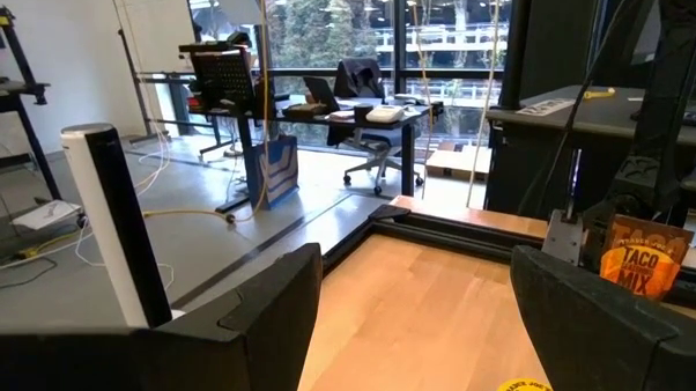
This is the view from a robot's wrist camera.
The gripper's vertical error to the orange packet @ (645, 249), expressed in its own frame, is 0.150 meters down.
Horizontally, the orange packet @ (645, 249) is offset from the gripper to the right.
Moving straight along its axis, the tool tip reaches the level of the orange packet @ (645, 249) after 0.291 meters.
